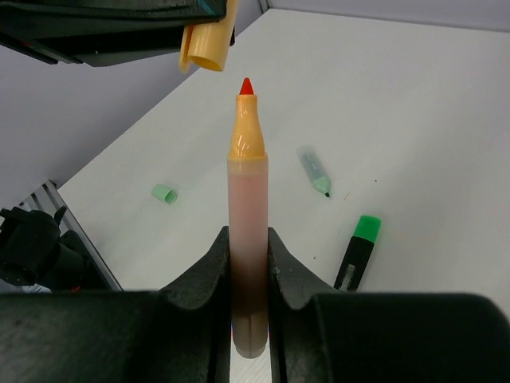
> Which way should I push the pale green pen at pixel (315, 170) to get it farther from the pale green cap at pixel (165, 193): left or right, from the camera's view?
Right
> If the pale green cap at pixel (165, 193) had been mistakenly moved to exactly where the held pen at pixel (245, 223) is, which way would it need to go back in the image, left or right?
Left
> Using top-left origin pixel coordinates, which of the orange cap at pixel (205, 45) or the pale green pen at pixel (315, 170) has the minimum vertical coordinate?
The orange cap
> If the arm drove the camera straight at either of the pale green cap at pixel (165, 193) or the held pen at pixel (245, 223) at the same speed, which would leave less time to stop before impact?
The held pen
